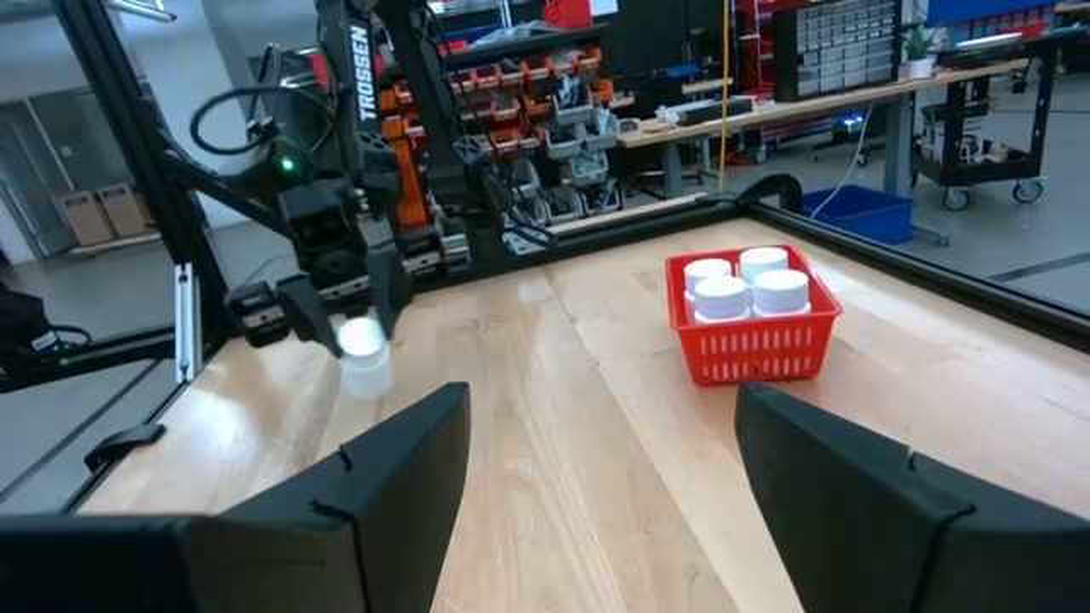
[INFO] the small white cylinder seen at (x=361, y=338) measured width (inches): 1.4
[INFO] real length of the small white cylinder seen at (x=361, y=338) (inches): 2.5
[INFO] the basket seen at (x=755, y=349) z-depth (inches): 15.4
